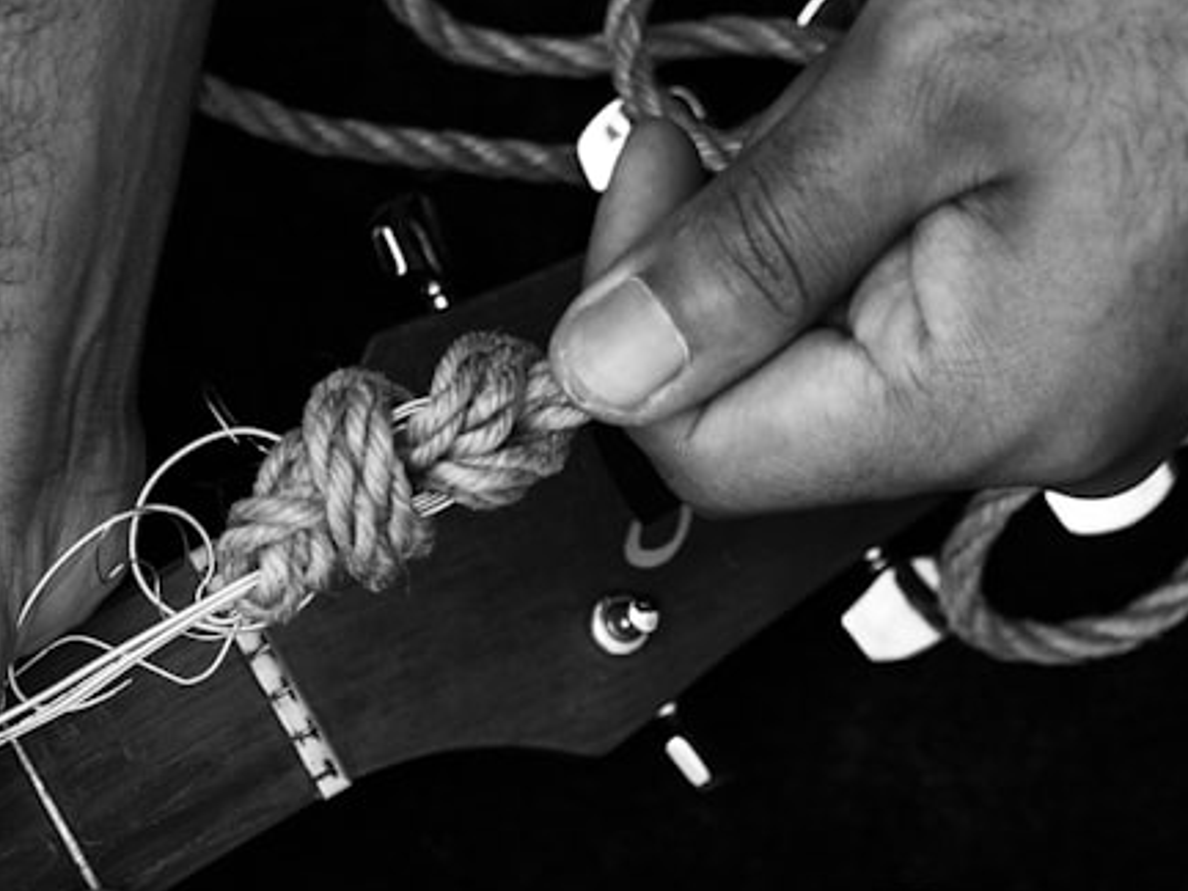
distance from camera to the guitar headstock at pixel (554, 592), in m? A rough figure will do. Number only.
Answer: 0.56
If you stretched a string from pixel (356, 518) straight to the guitar headstock at pixel (554, 592), how long would it be, in m? A rough figure will do. Number only.
Answer: 0.07
What's the z-distance of pixel (1161, 331) from the camera, in m? A rough figure will do. Number only.
Answer: 0.51
What distance is pixel (347, 81) from the camera at, in m? A rough figure will do. Number only.
Answer: 0.66
Along the viewing direction, how far away is pixel (356, 518), in m? A rough figure will do. Number only.
Answer: 0.50
